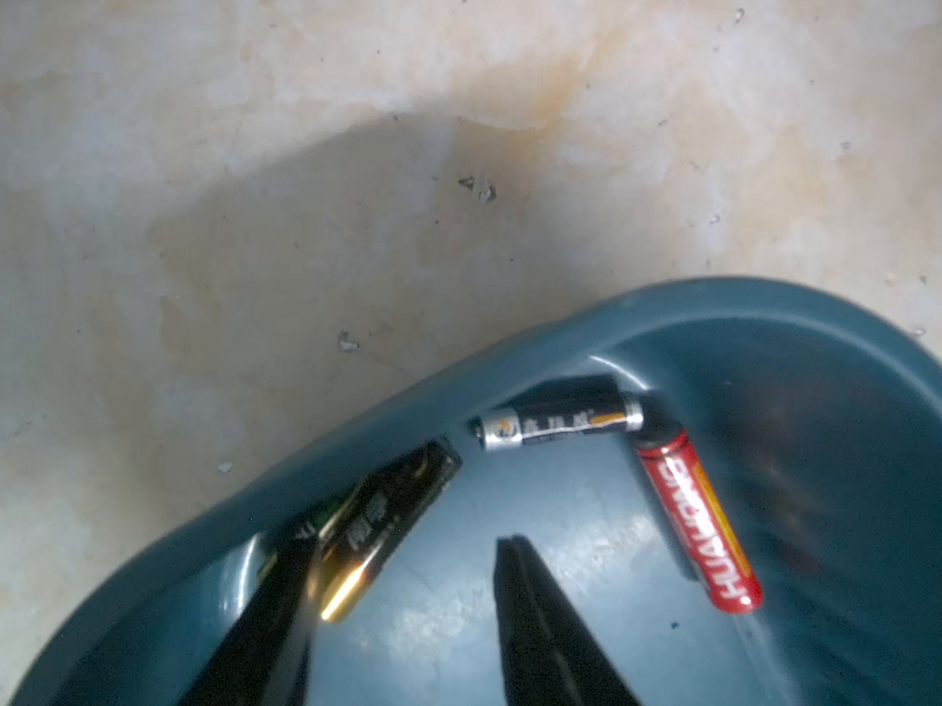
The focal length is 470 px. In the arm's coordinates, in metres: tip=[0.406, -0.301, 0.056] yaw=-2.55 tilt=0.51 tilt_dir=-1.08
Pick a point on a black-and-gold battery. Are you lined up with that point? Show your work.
Black-and-gold battery: at (381, 526)
Going straight down, the gripper lands at: (418, 510)
Offset right in the picture ≈ -0.008 m
Offset up in the picture ≈ -0.003 m
Picture right, in the arm's axes = (cos(yaw), sin(yaw)) = (cos(-2.55), sin(-2.55)) = (-0.830, -0.558)
Picture up, in the arm's axes = (-sin(yaw), cos(yaw)) = (0.558, -0.830)
Move = offset right × picture right + offset up × picture up = -0.008 × (-0.830, -0.558) + (-0.003) × (0.558, -0.830) = (0.005, 0.007) m
Target = tip + move = (0.406, -0.301) + (0.005, 0.007) = (0.411, -0.294) m
Length of the move = √(0.005² + 0.007²) = 0.009 m
Lined up (within 0.02 m)? 0.009 < 0.02, so yes
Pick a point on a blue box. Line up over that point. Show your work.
Blue box: at (823, 335)
Going straight down, the gripper lands at: (418, 510)
Offset right in the picture ≈ 0.058 m
Offset up in the picture ≈ 0.043 m
Picture right, in the arm's axes = (cos(yaw), sin(yaw)) = (cos(-2.55), sin(-2.55)) = (-0.830, -0.558)
Picture up, in the arm's axes = (-sin(yaw), cos(yaw)) = (0.558, -0.830)
Move = offset right × picture right + offset up × picture up = 0.058 × (-0.830, -0.558) + 0.043 × (0.558, -0.830) = (-0.024, -0.068) m
Target = tip + move = (0.406, -0.301) + (-0.024, -0.068) = (0.382, -0.369) m
Length of the move = √((-0.024)² + (-0.068)²) = 0.072 m
Already lined up (within 0.02 m)? 0.072 ≥ 0.02, so no
